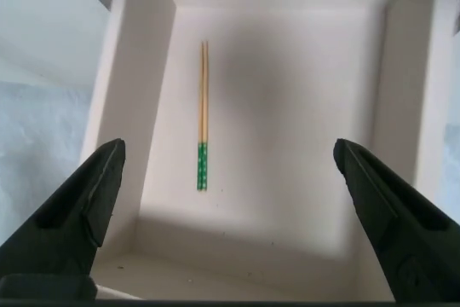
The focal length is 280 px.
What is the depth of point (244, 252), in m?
0.41
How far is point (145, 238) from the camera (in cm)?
45.5
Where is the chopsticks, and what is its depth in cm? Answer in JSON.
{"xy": [202, 111], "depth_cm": 45.3}
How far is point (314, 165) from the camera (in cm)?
39.7
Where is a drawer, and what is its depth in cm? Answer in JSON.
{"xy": [129, 111], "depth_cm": 40.3}
